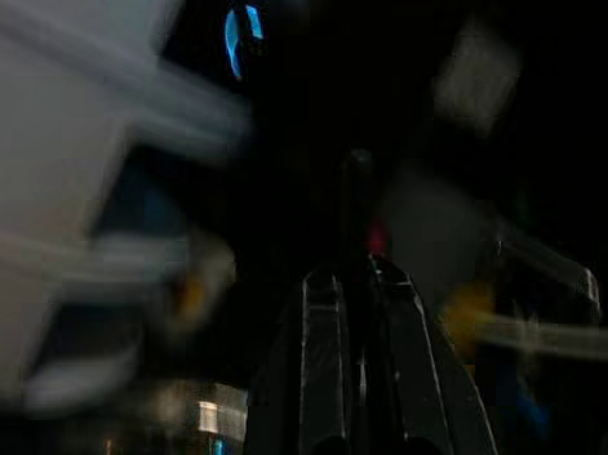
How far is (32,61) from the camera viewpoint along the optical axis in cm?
26.0

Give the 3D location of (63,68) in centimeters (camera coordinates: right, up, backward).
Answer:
(-12.1, 8.0, -26.4)

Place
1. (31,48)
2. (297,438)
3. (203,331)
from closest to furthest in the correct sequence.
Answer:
(297,438)
(31,48)
(203,331)

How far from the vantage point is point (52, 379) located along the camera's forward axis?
0.332m

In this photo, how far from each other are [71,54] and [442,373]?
25.7cm

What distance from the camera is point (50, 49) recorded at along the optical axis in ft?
0.853

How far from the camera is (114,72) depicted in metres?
0.272

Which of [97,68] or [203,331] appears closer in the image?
[97,68]

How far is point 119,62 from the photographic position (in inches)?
10.69

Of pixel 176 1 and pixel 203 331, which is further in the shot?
pixel 203 331

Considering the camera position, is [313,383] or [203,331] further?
[203,331]

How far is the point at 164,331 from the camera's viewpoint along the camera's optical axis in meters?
0.483

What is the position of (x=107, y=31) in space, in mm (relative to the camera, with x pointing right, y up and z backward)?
(-100, 100, -265)

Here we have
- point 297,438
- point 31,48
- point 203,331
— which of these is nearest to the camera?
point 297,438

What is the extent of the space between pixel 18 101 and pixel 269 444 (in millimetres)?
258

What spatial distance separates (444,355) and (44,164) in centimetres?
25.8

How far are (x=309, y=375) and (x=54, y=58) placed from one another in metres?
0.250

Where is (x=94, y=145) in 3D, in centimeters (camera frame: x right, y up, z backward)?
(-11.2, 4.5, -28.1)

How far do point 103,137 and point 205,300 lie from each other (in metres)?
0.237

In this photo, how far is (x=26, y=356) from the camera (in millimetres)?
311

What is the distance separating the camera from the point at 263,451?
66 millimetres

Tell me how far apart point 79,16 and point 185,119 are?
77 millimetres

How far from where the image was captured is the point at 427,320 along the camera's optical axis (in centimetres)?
8.3
